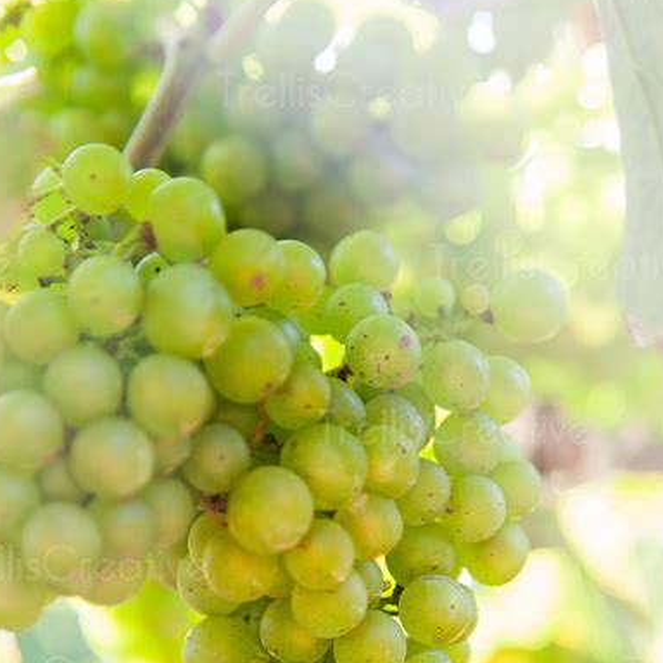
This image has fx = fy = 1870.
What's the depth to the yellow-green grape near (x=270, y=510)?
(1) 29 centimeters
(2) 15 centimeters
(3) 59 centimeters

1

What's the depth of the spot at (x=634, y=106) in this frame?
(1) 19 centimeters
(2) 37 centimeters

2

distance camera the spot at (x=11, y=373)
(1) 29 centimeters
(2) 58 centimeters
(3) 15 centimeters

1

